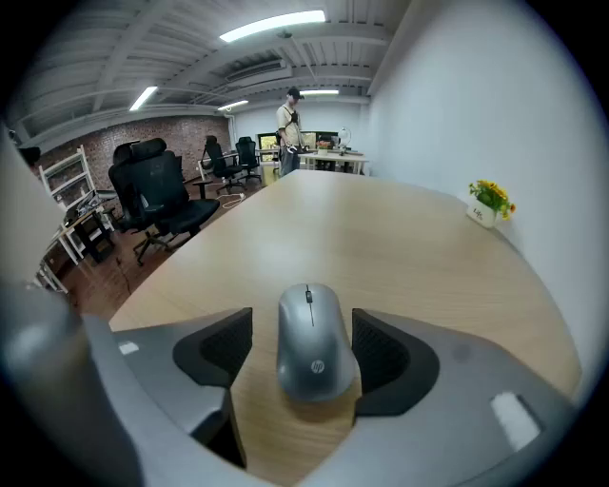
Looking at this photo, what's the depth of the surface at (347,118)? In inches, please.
173.0in
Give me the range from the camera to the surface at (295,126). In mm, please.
1926mm
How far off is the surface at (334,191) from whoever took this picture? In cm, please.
47.4cm
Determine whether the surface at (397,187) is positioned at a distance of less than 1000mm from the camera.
yes
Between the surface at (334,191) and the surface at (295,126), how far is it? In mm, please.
2229mm
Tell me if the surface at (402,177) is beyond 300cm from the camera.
no
